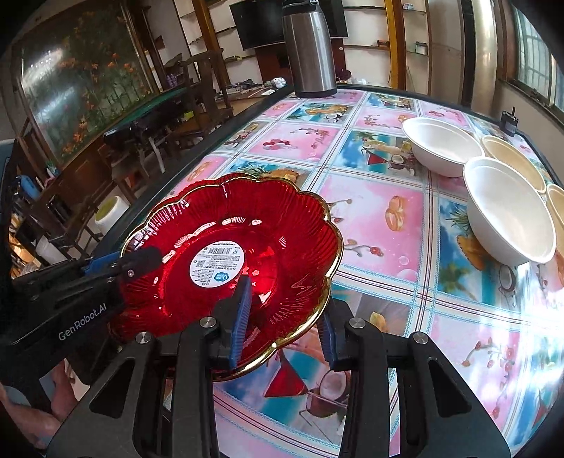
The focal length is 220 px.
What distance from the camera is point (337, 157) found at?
0.29m

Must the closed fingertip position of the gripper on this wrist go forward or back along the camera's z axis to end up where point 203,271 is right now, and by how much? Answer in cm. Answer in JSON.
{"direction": "forward", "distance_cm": 2.3}

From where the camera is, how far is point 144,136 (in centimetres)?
127.4

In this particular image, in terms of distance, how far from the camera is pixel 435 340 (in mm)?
122

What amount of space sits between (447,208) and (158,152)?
2.03m

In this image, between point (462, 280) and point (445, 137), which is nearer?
point (462, 280)

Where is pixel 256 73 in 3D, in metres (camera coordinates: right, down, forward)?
(-0.288, -1.984, 2.219)

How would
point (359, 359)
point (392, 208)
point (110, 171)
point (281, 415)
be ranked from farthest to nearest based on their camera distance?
1. point (110, 171)
2. point (392, 208)
3. point (281, 415)
4. point (359, 359)

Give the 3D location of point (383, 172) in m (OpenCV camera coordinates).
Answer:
(0.135, -0.075, 0.254)

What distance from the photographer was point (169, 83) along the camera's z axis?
2.39m

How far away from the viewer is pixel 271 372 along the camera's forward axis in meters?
0.14

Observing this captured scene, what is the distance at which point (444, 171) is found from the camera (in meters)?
0.21

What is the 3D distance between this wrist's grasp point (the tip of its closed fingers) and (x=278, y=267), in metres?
0.02

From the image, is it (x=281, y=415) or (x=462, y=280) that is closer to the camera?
(x=281, y=415)

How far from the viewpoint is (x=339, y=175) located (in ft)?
0.87

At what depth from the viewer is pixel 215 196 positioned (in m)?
0.17

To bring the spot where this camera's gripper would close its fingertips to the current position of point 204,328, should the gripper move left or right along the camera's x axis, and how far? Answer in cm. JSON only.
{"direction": "left", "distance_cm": 3.0}

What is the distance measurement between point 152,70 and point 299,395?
3737mm

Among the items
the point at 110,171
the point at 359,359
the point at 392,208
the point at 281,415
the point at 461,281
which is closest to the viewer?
the point at 359,359

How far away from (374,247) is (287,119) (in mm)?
344

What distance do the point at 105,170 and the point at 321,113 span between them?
2.83 metres

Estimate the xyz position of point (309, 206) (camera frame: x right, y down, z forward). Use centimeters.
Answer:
(2.0, -1.6, 14.2)

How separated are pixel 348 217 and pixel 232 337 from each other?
180mm

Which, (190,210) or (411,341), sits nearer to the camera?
(411,341)

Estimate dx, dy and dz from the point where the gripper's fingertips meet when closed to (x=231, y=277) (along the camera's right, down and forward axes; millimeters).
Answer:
(-35, -4, 19)

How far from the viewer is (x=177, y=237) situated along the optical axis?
170 mm

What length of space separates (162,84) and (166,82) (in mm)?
75
